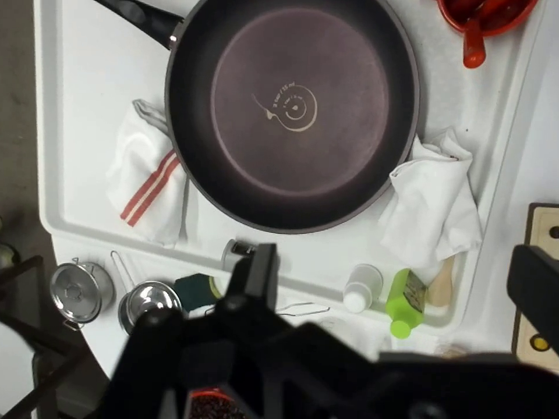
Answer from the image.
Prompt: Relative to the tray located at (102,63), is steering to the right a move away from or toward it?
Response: Away from

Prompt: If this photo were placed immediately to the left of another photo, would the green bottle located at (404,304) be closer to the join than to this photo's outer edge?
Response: Yes

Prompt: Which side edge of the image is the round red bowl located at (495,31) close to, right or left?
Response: Right

